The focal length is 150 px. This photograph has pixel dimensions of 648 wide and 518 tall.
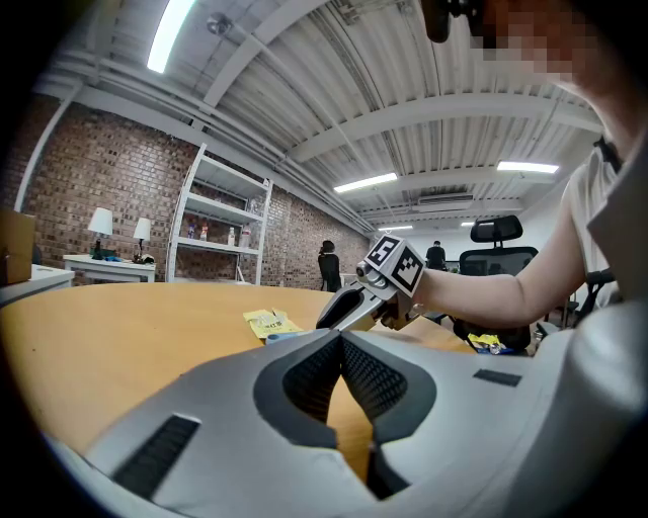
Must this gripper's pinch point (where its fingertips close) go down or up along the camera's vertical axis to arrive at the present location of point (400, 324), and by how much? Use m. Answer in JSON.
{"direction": "down", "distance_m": 0.072}

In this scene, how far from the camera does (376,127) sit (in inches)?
63.67

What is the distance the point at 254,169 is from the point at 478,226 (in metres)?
2.95

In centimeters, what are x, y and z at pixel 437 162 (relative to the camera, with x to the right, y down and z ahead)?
(195.3, -178.9, 239.8)

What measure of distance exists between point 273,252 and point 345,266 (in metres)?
2.60

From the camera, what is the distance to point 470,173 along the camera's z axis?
225.8 cm

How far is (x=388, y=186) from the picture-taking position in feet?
10.34

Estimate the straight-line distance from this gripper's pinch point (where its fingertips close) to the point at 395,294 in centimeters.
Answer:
12.4

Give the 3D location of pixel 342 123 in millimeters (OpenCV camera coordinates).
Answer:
(80, -1866, 1801)

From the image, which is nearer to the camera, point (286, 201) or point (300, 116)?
point (300, 116)

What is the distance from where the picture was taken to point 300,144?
2.24 metres

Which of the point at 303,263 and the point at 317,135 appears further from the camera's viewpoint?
the point at 303,263

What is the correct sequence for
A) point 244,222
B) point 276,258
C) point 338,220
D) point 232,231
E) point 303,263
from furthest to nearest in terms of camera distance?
point 338,220 → point 303,263 → point 276,258 → point 244,222 → point 232,231

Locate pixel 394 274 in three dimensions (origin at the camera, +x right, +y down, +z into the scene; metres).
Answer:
(0.080, 0.028, 0.205)

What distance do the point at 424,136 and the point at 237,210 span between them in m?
2.87

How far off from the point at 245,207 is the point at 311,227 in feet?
5.16

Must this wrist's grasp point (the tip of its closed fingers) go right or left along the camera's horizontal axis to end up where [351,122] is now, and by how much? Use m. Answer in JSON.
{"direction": "right", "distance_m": 0.195}

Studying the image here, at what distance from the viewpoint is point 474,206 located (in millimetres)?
3426

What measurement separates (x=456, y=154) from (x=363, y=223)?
10.628ft

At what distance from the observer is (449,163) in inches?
92.51

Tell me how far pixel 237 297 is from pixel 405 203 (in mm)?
4727

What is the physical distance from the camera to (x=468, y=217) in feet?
12.80

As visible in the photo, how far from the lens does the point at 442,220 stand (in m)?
4.29

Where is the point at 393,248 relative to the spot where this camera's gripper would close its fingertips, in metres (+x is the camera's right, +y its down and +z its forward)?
(0.078, -0.063, 0.117)

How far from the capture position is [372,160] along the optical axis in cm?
265.6

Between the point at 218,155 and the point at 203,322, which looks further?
the point at 218,155

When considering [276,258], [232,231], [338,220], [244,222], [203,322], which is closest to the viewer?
[203,322]
